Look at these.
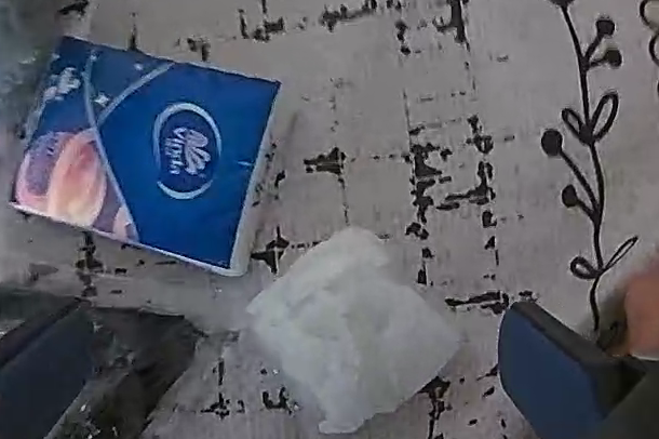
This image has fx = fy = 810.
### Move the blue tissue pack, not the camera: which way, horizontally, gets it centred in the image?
Right

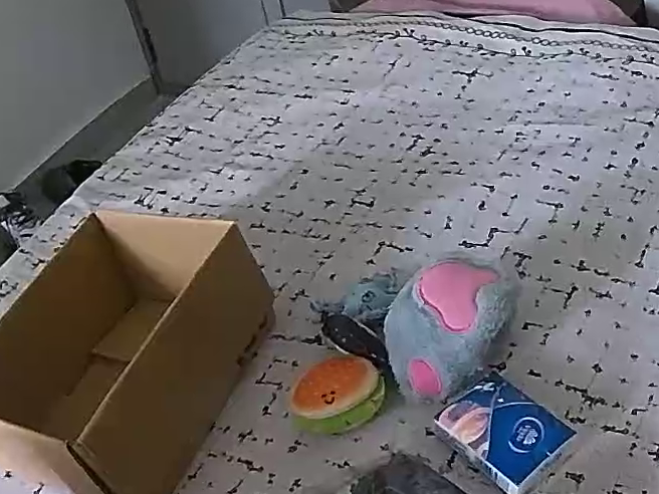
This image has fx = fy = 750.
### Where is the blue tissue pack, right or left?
Right

